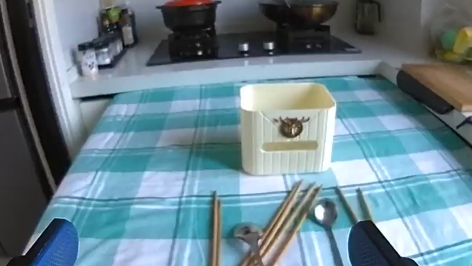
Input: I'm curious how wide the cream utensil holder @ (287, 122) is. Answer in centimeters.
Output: 15.7
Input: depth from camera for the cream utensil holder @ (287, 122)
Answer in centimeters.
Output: 50.8
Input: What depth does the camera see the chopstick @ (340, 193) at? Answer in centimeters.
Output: 49.1
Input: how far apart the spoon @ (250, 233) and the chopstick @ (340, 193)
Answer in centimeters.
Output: 17.0
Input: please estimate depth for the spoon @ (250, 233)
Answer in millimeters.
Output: 437
